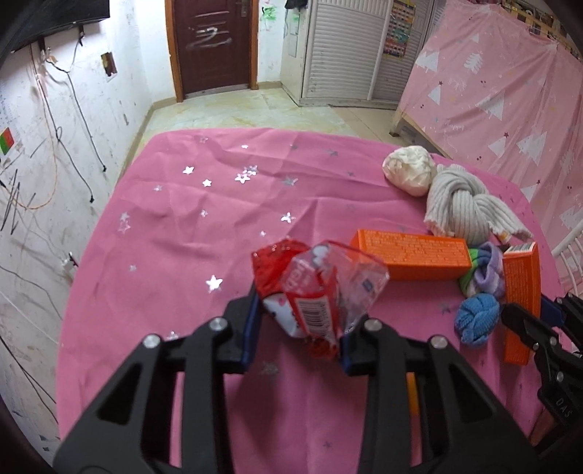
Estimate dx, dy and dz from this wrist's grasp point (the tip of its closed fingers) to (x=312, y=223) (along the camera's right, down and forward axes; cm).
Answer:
(1.3, -3.9, 2.9)

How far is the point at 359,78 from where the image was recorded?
1761mm

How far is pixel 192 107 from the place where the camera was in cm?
181.9

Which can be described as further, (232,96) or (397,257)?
(232,96)

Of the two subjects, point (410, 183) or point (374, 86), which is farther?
point (374, 86)

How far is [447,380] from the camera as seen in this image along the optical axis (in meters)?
0.045

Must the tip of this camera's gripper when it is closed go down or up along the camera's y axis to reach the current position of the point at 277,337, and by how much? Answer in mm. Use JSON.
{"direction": "down", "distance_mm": 23}

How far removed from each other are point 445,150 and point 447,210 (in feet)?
5.122

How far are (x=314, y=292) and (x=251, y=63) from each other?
2.557 metres

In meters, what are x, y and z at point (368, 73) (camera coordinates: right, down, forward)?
(0.716, -1.528, 1.727)

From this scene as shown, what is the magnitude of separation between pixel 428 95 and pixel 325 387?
1.843 meters

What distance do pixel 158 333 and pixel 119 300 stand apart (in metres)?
0.039

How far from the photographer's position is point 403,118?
5.107 ft

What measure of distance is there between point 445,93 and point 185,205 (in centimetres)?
174.3

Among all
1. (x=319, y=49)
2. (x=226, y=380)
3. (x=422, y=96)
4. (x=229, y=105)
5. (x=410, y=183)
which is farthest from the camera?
(x=229, y=105)

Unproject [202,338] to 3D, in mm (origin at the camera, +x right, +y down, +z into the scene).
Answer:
(-33, 39, 69)

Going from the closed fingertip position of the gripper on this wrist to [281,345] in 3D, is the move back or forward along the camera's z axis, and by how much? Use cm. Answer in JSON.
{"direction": "back", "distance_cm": 2.1}

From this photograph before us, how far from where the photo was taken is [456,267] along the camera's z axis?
0.122 metres

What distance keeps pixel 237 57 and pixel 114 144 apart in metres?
1.540

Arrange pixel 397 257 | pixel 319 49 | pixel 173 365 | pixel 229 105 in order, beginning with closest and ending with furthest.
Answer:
1. pixel 173 365
2. pixel 397 257
3. pixel 319 49
4. pixel 229 105

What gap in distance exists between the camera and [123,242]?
13.5 cm

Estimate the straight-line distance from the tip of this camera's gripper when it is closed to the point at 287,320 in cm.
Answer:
3.9

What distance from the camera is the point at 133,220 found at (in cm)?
14.7

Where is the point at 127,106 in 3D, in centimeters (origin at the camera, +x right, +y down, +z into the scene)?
(-131.9, -97.1, 119.6)

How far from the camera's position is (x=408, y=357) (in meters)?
0.065

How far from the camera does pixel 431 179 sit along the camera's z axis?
165 mm

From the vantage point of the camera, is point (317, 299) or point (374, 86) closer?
point (317, 299)
